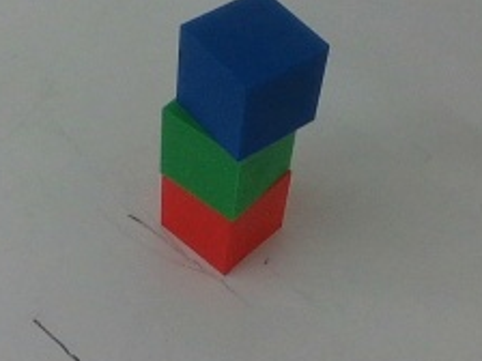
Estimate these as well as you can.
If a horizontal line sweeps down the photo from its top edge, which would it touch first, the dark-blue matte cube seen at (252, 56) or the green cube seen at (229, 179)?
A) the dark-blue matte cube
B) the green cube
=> A
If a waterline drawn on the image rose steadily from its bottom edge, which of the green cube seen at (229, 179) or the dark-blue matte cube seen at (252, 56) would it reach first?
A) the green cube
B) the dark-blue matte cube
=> A
